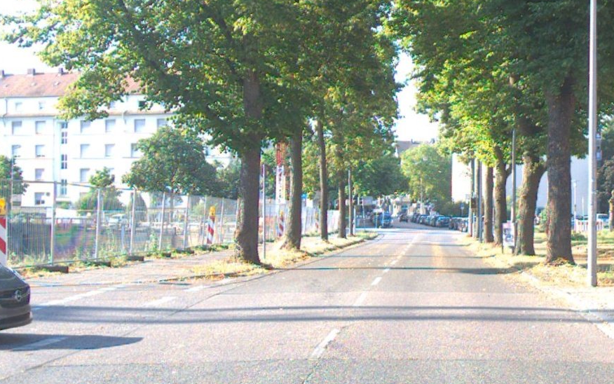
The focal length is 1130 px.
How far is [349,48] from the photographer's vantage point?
132 ft

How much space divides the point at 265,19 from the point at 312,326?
55.8 feet

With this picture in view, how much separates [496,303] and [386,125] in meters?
53.4

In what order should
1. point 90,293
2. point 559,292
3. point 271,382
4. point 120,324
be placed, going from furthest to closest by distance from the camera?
point 90,293 > point 559,292 > point 120,324 > point 271,382

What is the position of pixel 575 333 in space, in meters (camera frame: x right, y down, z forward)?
(3.12, 1.57, 12.94)

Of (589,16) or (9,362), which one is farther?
(589,16)

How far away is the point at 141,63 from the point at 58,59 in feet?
7.13

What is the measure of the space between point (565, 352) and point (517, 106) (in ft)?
86.2

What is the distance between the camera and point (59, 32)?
32967 mm

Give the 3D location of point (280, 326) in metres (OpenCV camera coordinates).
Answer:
(-0.33, 1.62, 14.36)

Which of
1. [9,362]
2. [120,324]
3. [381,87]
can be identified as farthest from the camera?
[381,87]

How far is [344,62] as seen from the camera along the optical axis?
40.6 metres

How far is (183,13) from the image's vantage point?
30.8 meters

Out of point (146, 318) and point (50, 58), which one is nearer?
point (146, 318)

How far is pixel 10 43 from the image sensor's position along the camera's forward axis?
33.6 metres

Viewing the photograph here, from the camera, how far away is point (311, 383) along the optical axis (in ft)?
30.8

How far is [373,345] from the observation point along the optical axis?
11.9 meters

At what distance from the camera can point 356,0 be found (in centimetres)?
4071

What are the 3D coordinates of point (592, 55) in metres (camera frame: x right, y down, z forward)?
(6.59, -3.04, 25.66)

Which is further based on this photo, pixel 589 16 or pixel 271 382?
pixel 589 16

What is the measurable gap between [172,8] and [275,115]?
4.23m

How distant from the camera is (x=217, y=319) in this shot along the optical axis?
15.9 meters

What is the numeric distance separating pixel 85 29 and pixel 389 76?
91.5ft
